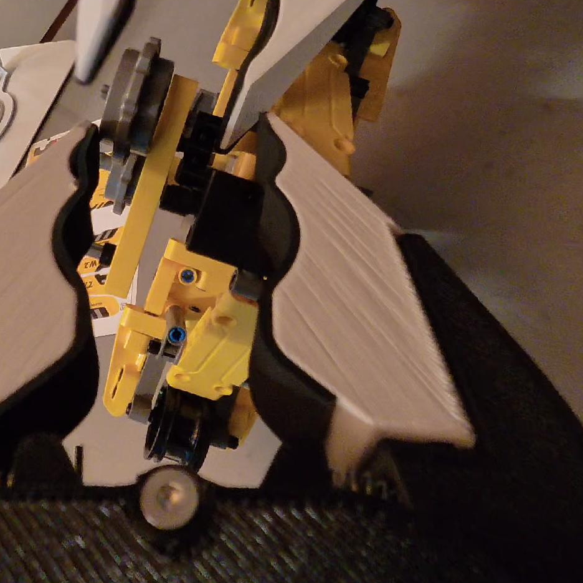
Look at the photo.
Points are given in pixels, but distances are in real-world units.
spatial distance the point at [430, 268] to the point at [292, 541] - 2.1in
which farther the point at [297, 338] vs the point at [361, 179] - the point at [361, 179]
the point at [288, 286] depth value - 3.4in
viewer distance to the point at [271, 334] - 3.1in
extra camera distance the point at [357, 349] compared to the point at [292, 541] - 0.9in
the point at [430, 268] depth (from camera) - 3.8in
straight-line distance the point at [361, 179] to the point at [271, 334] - 9.2in
